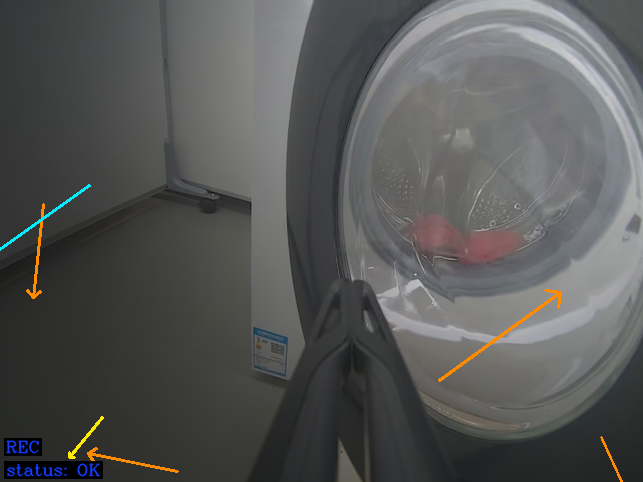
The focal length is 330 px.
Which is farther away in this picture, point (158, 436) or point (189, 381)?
The farther one is point (189, 381).
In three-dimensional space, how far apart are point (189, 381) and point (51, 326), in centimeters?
Best guess: 28.2 cm.
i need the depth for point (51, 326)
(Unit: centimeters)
64.3 cm from the camera.
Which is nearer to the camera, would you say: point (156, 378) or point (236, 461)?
Looks like point (236, 461).
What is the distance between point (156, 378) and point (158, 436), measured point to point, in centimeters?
Around 10.5 cm, point to point.
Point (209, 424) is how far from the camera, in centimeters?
It's 53.5 cm away.
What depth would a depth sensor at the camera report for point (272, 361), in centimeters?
It's roughly 56.5 cm from the lens.
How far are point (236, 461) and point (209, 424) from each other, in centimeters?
~7.4 cm
